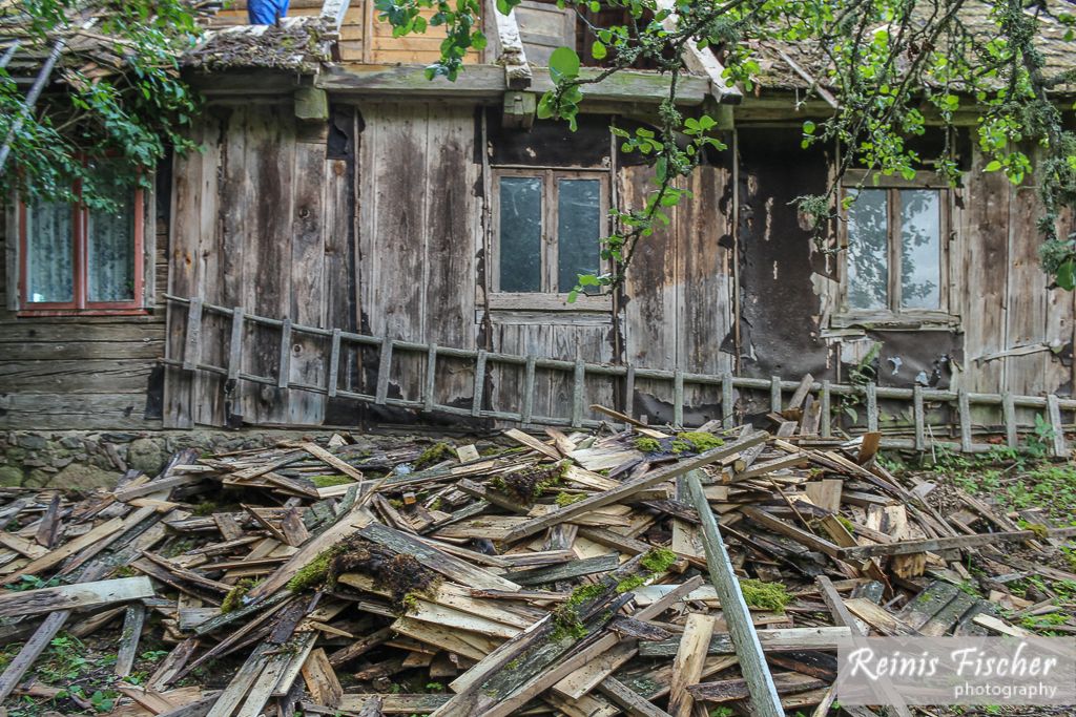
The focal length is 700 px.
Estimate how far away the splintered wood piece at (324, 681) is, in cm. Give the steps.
Opposite edges: (311, 650), (337, 707)
True size ≈ 29.1 cm
Size in pixels = √((337 - 311)² + (707 - 650)²) = 63 px
Distance from the camera = focal length × true size / size in pixels = 700 × 29.1 / 63 = 323.3 cm
